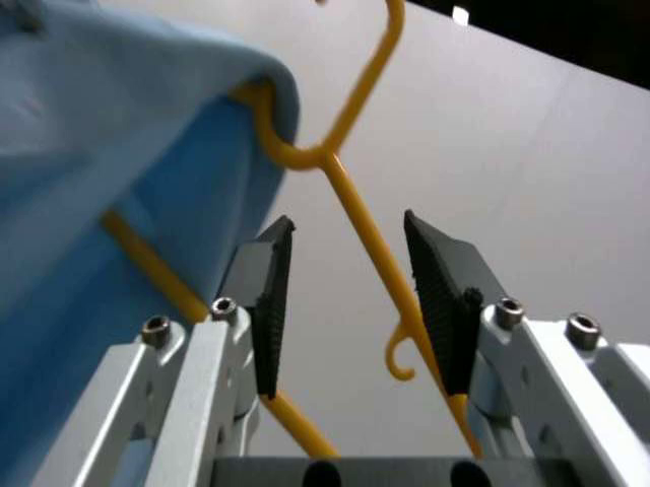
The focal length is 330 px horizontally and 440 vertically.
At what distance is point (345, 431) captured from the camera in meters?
0.688

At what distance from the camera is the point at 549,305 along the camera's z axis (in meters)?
0.763

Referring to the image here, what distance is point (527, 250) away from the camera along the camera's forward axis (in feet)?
2.725

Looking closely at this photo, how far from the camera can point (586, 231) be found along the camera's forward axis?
0.823m

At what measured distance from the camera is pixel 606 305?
74.2 cm

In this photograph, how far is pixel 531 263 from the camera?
2.673 ft

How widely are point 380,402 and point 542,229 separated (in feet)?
1.795

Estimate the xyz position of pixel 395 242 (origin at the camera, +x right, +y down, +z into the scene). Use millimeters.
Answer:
(173, -6, 778)

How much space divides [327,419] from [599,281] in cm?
68.1

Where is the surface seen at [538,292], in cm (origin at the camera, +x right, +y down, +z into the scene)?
(51.8, 8.3, 78.1)

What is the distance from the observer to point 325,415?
694 mm

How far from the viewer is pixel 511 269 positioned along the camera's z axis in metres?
0.816

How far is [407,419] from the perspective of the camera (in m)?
0.692

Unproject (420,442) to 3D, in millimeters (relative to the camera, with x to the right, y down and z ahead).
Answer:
(202, 301, 669)
